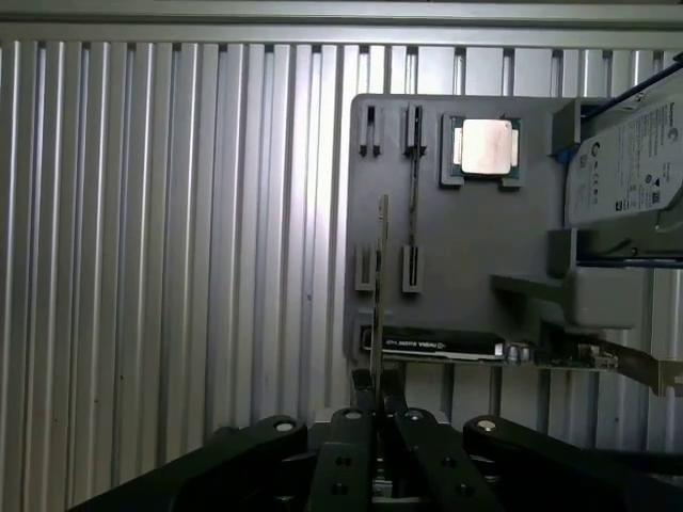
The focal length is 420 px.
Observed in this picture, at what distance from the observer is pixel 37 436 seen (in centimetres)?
35.6

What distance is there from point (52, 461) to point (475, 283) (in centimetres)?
38.6

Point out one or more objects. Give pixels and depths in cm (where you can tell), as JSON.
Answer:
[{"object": "ram", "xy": [383, 268]}, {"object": "grey tray", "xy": [470, 245], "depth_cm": 33.3}]

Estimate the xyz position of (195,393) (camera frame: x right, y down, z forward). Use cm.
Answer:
(-12.2, 11.1, 35.2)

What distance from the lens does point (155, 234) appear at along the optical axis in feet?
1.160

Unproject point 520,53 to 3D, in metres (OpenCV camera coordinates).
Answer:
(0.147, -0.170, 0.341)

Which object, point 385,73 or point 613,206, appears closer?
point 613,206

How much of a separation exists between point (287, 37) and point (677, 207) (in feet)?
0.994

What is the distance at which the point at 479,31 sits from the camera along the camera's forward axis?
1.127 ft

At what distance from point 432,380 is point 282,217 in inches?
7.22

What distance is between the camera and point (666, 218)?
221mm

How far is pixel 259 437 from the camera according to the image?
0.312 feet

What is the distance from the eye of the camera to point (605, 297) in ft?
0.642

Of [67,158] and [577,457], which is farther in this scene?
[67,158]

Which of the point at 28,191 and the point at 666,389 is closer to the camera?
the point at 666,389

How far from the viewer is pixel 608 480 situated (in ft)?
0.252

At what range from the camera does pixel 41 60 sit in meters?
0.363

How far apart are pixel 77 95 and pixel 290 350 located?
11.24 inches
